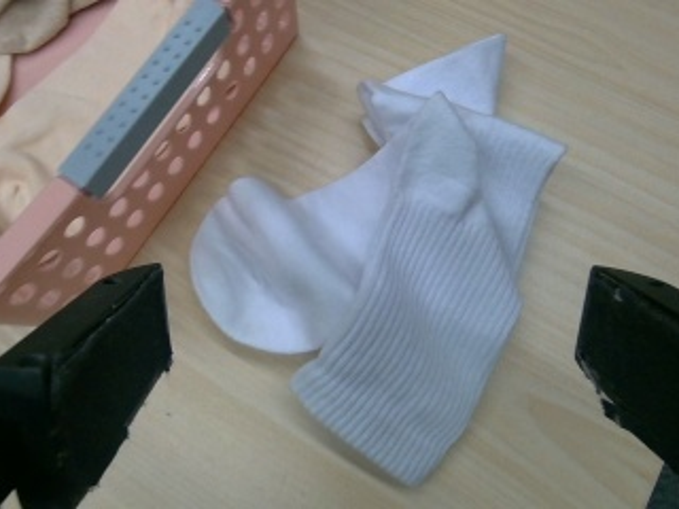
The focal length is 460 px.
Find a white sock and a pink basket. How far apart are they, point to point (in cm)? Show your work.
White sock: pixel (391, 382), depth ≈ 18.2 cm
Pink basket: pixel (35, 281), depth ≈ 16.8 cm
Offset in the image plane ≈ 13.9 cm
Depth offset = 18.2 - 16.8 = 1.4 cm
Total distance = √(offset in the image plane² + depth offset²) = √(13.9² + 1.4²) = 14.0 cm
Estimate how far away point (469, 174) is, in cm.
18.2
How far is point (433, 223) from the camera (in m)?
0.18
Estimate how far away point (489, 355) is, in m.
0.19
